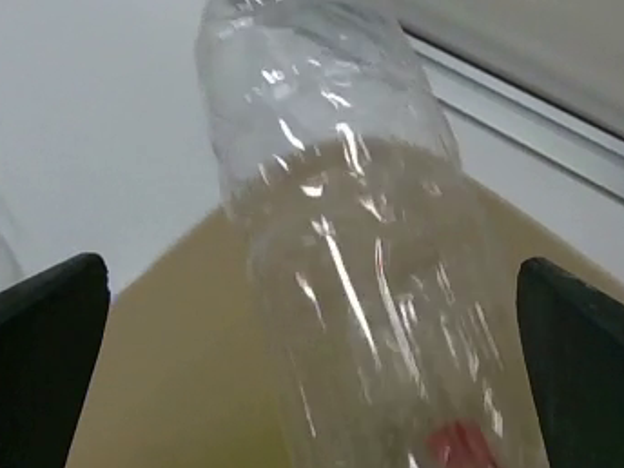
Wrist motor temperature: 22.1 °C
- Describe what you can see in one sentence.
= A clear plastic bottle with something red near its lower end is in front of a tan surface and white panels, with a black gripper finger on each side of the view.
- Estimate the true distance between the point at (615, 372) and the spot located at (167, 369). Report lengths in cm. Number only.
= 19.8
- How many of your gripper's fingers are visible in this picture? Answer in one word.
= Two
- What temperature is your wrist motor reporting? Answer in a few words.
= 22.1 °C
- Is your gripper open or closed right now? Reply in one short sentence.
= My gripper is open.
